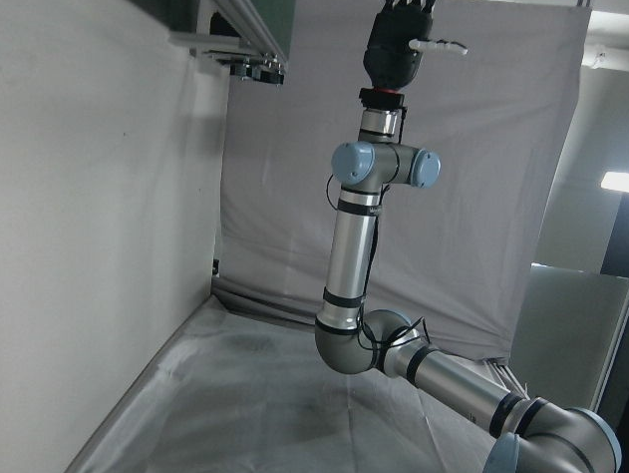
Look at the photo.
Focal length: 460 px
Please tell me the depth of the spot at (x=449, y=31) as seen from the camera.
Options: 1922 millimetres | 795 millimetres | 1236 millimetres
1236 millimetres
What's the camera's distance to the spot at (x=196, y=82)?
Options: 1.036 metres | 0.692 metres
1.036 metres
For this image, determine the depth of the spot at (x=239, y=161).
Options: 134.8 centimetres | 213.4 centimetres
134.8 centimetres
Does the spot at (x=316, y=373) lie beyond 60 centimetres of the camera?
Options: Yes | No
Yes
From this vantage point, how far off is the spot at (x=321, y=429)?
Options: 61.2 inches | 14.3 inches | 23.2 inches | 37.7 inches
37.7 inches
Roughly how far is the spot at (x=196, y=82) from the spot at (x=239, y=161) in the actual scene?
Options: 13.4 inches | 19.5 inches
13.4 inches
